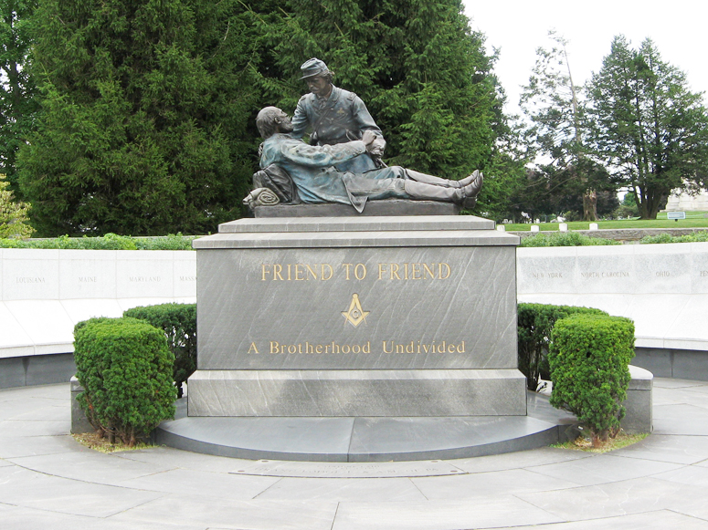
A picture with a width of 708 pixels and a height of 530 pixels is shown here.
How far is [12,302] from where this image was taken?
36.9 feet

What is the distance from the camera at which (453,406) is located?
22.8ft

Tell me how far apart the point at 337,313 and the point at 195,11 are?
67.7ft

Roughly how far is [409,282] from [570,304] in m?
6.14

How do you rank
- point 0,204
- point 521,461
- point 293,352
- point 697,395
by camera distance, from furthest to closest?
point 0,204
point 697,395
point 293,352
point 521,461

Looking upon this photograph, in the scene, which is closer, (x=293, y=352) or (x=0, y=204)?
(x=293, y=352)

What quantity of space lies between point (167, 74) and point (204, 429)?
64.0 feet

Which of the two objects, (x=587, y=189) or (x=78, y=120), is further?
(x=587, y=189)

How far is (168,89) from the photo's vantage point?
23.9 meters

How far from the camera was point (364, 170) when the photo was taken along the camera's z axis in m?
8.07

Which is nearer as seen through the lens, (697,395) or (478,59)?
(697,395)

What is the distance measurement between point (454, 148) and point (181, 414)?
18923mm

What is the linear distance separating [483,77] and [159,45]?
75.3 feet

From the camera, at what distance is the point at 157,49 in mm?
23582

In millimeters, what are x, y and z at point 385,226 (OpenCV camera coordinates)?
(323, -388, 7386)

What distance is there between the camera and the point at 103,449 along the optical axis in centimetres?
632

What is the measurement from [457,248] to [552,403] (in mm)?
1697

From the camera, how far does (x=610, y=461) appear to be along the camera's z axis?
5842mm

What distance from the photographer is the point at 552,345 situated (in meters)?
6.64

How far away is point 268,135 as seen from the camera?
8.31 m

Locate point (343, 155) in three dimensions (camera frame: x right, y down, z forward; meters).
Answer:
(-0.11, -1.18, 7.88)

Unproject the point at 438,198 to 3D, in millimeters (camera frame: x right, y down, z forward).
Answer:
(898, -713, 7808)

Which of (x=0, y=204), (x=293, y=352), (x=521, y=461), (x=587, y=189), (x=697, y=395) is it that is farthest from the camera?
(x=587, y=189)
